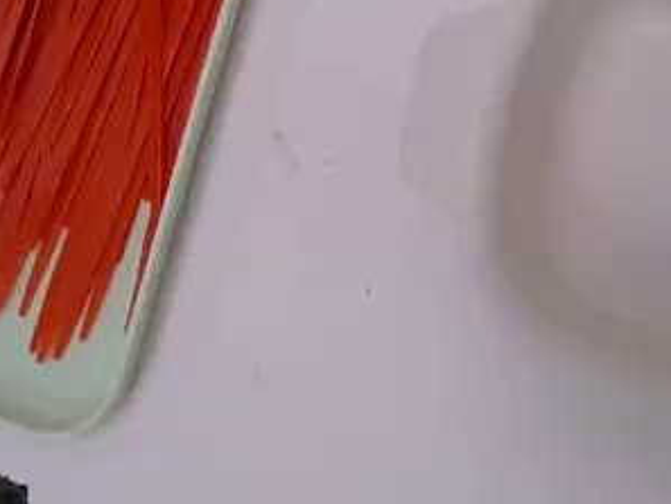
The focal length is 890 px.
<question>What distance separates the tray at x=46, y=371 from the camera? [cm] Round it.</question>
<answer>About 36 cm.</answer>
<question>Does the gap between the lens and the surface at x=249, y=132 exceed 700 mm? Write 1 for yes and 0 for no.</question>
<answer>0</answer>
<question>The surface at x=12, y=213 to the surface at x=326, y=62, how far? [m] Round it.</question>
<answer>About 0.14 m.</answer>
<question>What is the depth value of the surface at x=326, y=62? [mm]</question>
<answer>About 322 mm.</answer>
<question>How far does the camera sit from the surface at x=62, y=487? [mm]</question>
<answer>About 355 mm.</answer>
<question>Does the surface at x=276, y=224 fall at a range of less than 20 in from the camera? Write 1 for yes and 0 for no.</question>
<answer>1</answer>
